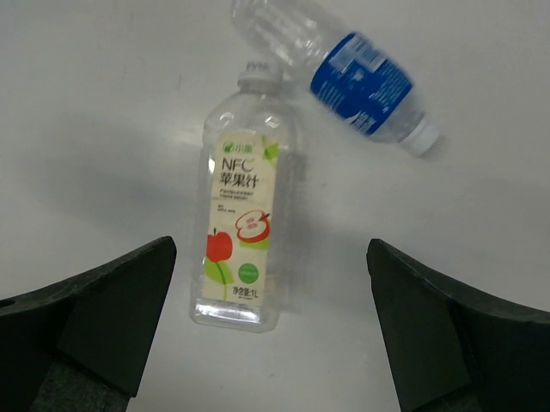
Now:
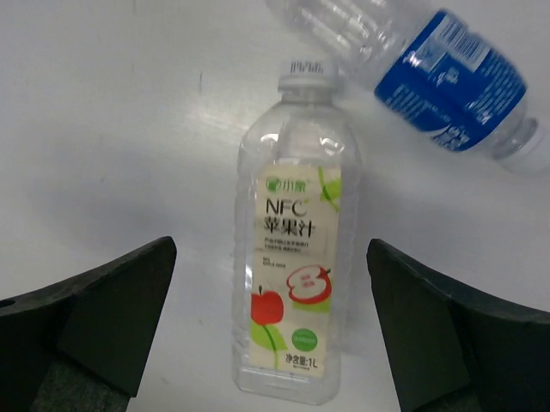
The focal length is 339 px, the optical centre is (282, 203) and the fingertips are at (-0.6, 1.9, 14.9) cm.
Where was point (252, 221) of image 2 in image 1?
[211, 177]
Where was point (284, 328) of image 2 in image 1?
[233, 263]
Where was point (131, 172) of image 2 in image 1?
[121, 151]
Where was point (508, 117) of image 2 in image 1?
[400, 105]
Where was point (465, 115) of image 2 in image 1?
[370, 103]
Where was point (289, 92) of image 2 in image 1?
[245, 85]
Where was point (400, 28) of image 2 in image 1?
[325, 42]
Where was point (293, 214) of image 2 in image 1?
[242, 170]
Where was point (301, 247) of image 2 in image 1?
[247, 196]
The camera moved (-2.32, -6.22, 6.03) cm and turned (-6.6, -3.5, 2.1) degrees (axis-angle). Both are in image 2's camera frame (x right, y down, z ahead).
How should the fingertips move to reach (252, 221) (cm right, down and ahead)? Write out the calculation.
Same point in image 1: (211, 177)
Lens distortion: small
Corrected for the turn = (211, 177) rotated by (6.6, 3.5, -2.1) degrees = (230, 140)
Disparity in y = 140 − 221 = -81 px
Pixels from centre = 140 − 203 = -63 px
Depth = (focal length × move down − pixels from centre × move ahead) ÷ disparity = (339 × (-6.22) − (-63) × 6.03) ÷ (-81) = (-2108.58 − (-379.89)) ÷ (-81) = -1728.69 ÷ (-81) = 21.3 cm
Right of the camera = (x − centre x) × depth ÷ focal length = (252 − 282) × 21.3 ÷ 339 = -1.9 cm
Down from the camera = (y − centre y) × depth ÷ focal length = (221 − 203) × 21.3 ÷ 339 = 1.1 cm
From the fingertips = (right, down, depth) − fingertips = (-1.9, 1.1, 21.3) − (-0.6, 1.9, 14.9) = (-1.3, -0.8, 6.4) cm
Would the fingertips close on that exact spot? no
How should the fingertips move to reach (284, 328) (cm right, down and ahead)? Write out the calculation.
Same point in image 1: (233, 263)
Lens distortion: small
Corrected for the turn = (233, 263) rotated by (6.6, 3.5, -2.1) degrees = (256, 224)
Disparity in y = 224 − 328 = -104 px
Pixels from centre = 224 − 203 = 21 px
Depth = (focal length × move down − pixels from centre × move ahead) ÷ disparity = (339 × (-6.22) − 21 × 6.03) ÷ (-104) = (-2108.58 − 126.63) ÷ (-104) = -2235.21 ÷ (-104) = 21.5 cm
Right of the camera = (x − centre x) × depth ÷ focal length = (284 − 282) × 21.5 ÷ 339 = 0.1 cm
Down from the camera = (y − centre y) × depth ÷ focal length = (328 − 203) × 21.5 ÷ 339 = 7.9 cm
From the fingertips = (right, down, depth) − fingertips = (0.1, 7.9, 21.5) − (-0.6, 1.9, 14.9) = (0.7, 6.0, 6.6) cm
Would the fingertips close on that exact spot? no
